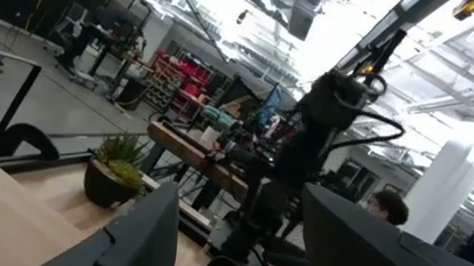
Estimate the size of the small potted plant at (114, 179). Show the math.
Actual size ≈ 12.9 cm
Edge pixels: (114, 137), (114, 207)
Size in pixels = 207 − 137 = 70 px
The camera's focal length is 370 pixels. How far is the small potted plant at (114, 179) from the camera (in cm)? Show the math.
Depth = focal length × actual size ÷ size in pixels = 370 × 12.9 ÷ 70 = 68.2 cm
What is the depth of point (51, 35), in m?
4.795
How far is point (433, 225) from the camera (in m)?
3.830
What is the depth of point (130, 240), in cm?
7.0
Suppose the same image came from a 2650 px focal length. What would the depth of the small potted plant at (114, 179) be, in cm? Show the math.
Depth = focal length × actual size ÷ size in pixels = 2650 × 12.9 ÷ 70 = 488.4 cm
